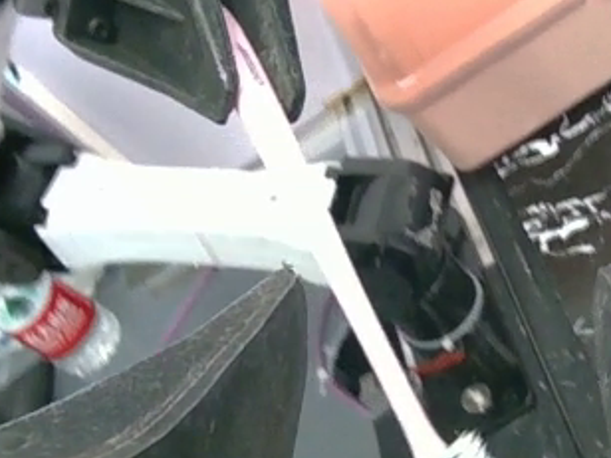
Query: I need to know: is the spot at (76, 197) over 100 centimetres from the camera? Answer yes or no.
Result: No.
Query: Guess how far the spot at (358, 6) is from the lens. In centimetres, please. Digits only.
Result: 59.0
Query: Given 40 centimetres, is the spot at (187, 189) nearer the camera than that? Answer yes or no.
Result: No.
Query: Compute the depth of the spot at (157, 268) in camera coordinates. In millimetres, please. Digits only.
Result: 887
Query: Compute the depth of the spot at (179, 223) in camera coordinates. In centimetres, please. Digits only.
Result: 55.9
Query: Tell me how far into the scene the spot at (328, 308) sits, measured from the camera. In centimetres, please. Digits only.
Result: 70.3
